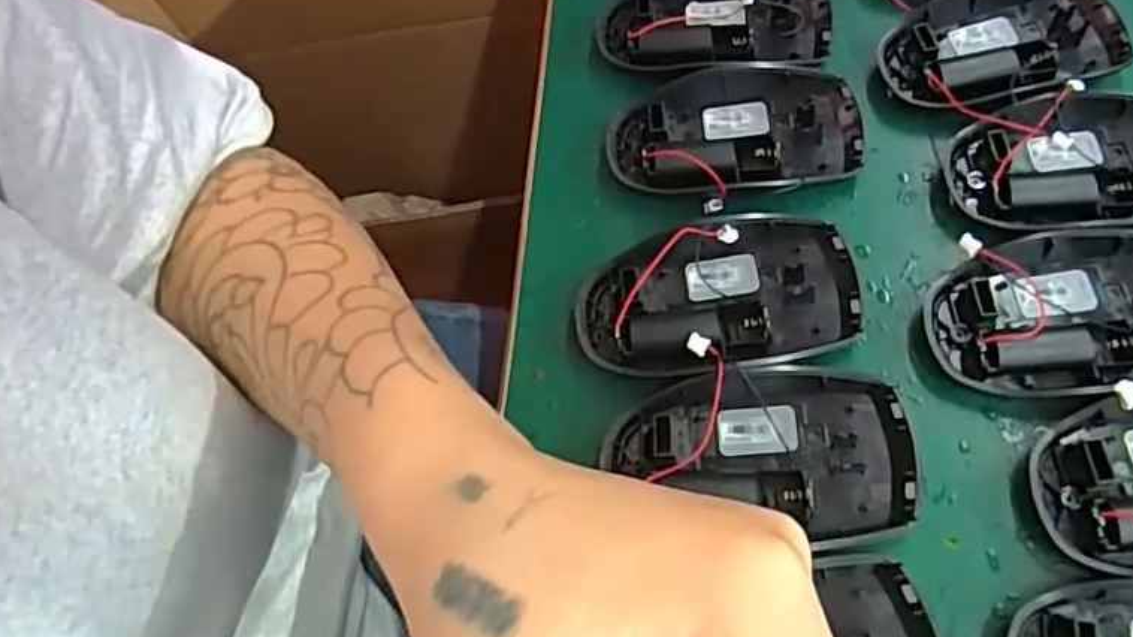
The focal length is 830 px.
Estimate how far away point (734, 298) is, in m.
0.30
